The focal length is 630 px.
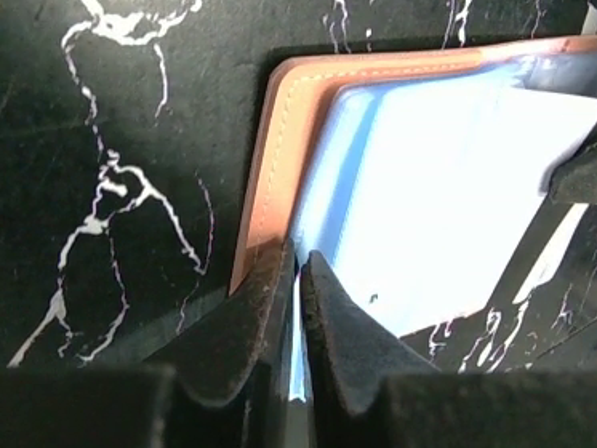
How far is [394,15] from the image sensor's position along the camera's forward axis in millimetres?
132

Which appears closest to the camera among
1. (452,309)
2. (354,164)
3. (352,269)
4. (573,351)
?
(354,164)

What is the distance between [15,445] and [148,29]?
0.082 m

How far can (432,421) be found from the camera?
33 mm

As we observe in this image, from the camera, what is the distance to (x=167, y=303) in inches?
5.55

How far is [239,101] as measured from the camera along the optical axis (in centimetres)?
12.1

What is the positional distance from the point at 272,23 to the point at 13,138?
0.163 ft

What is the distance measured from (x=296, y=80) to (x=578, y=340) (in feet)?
1.022

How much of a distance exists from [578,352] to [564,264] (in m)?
0.133

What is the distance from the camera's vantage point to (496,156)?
0.175 m

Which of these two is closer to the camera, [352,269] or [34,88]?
[34,88]

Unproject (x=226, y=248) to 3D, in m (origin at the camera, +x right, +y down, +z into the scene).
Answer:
(-0.016, 0.005, 0.143)

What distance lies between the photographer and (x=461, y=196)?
0.177 metres

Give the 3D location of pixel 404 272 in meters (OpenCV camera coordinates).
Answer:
(0.030, 0.014, 0.181)

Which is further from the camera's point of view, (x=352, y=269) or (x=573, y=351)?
(x=573, y=351)

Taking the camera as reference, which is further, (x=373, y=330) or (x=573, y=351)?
(x=573, y=351)

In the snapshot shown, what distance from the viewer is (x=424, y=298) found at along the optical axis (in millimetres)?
199

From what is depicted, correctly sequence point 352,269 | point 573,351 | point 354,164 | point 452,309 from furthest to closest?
point 573,351
point 452,309
point 352,269
point 354,164

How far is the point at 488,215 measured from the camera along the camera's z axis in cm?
19.2

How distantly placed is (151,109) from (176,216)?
0.085 feet

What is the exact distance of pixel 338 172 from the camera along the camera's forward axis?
140 millimetres

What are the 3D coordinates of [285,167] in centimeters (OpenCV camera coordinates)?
(-0.3, -1.2, 13.3)
